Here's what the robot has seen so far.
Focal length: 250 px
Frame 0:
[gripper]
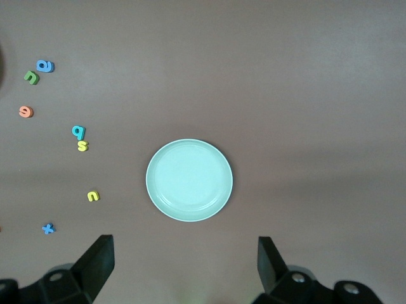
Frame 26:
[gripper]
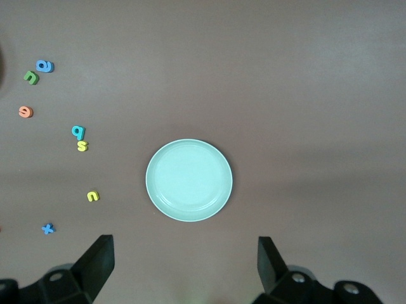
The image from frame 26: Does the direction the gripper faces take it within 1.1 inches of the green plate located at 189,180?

nope

